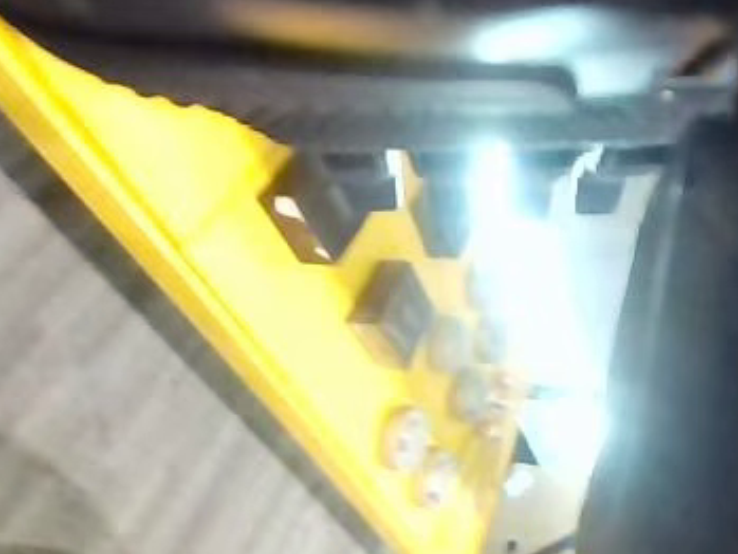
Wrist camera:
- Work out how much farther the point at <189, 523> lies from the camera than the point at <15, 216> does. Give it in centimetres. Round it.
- About 26 cm
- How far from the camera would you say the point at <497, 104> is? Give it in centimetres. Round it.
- About 6 cm
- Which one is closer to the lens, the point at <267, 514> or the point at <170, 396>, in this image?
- The point at <170, 396>
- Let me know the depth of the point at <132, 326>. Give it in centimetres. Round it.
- About 91 cm
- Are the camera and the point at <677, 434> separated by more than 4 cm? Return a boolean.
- True
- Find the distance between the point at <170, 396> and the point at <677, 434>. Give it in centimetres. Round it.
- About 98 cm
